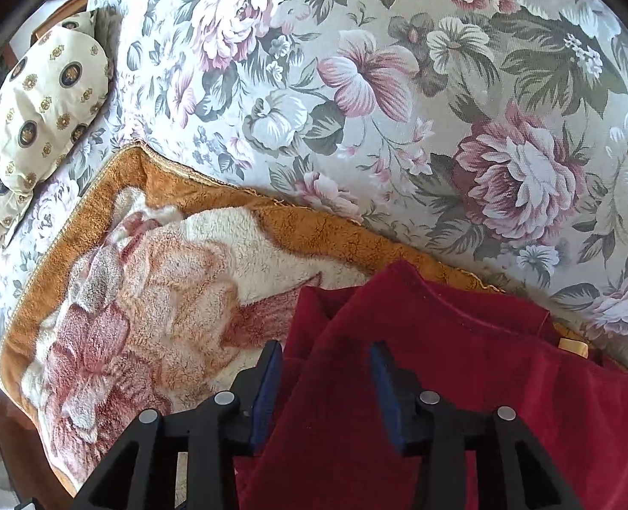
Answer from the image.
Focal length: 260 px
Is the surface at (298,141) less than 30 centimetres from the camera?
Yes
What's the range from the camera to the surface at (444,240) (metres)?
The surface at (444,240) sits about 0.176 metres away.
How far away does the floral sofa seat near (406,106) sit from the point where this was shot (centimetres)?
About 13.0 centimetres from the camera.
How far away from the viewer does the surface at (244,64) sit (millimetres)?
Approximately 162 millimetres.
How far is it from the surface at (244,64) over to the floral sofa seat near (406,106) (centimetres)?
My estimate is 12.8 centimetres.
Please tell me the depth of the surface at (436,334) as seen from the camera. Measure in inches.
Estimated at 4.8 inches.
